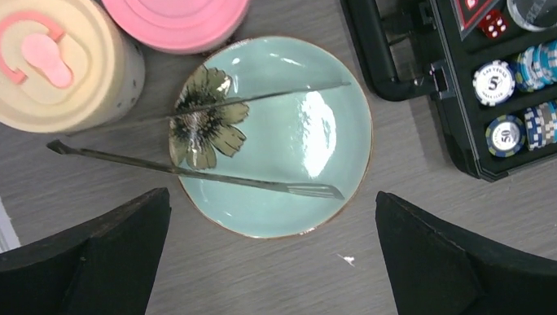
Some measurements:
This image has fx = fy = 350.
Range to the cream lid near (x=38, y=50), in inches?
10.1 in
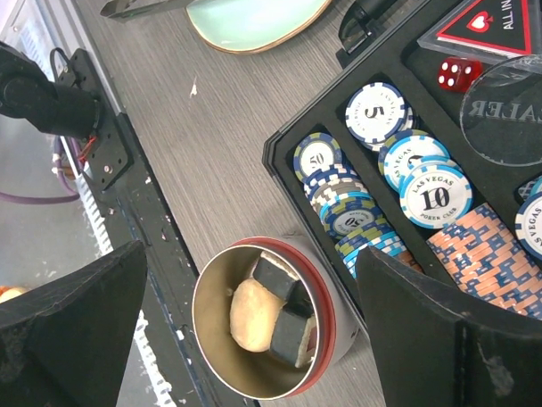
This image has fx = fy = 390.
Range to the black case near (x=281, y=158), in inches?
11.7 in
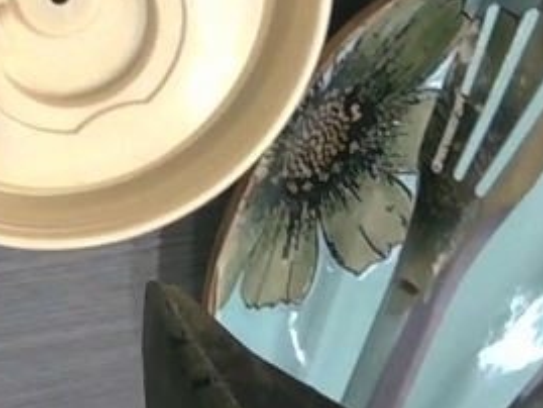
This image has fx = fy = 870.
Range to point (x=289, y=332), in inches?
10.6 in
